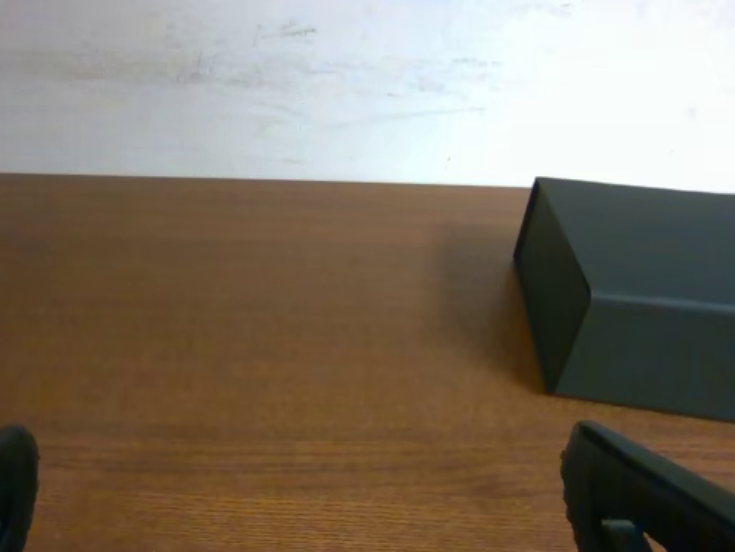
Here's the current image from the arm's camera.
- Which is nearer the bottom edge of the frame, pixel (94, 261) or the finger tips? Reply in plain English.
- The finger tips are nearer the bottom of the frame than pixel (94, 261).
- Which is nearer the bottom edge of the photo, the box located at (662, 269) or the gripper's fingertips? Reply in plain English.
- The gripper's fingertips are nearer the bottom of the photo than the box located at (662, 269).
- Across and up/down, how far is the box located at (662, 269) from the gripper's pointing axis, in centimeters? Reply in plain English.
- To center the box located at (662, 269) on the tool axis, the gripper moves 21.0 centimeters to the right and 5.5 centimeters down.
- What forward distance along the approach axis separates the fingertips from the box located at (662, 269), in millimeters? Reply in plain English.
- Only counting the approach direction, the box located at (662, 269) is forward of the fingertip plane by 200 millimeters.
